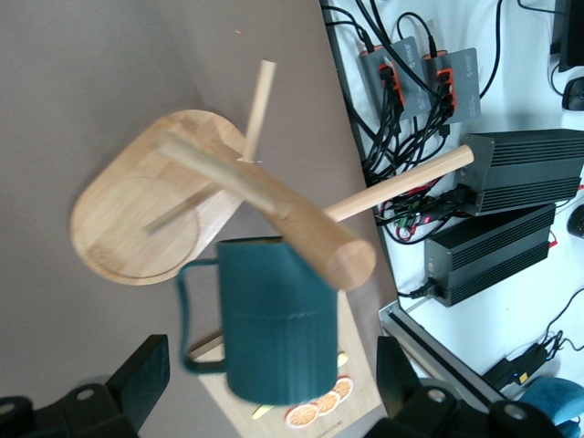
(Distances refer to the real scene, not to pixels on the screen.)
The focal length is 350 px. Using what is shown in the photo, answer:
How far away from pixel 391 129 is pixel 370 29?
129 millimetres

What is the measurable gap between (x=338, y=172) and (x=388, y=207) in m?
0.109

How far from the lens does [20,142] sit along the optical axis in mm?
325

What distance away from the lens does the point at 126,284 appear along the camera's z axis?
0.412 metres

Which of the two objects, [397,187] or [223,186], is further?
[397,187]

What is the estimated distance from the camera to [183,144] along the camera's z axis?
13.7 centimetres

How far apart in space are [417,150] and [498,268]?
0.280 m

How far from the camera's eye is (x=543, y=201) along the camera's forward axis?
0.599 meters

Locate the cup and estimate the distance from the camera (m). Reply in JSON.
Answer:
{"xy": [274, 320], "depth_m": 0.201}

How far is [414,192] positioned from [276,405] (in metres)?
0.403

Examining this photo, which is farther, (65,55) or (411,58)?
(411,58)

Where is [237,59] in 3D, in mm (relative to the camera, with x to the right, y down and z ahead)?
(-61, -174, 376)

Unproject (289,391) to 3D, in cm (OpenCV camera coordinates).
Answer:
(-0.3, 9.8, 20.5)

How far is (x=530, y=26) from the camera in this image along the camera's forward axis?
532mm

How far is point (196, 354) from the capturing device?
0.475 metres

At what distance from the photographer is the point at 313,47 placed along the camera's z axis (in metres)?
0.404

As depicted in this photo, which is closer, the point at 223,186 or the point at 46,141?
the point at 223,186

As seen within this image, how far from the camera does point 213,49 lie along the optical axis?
1.190 ft
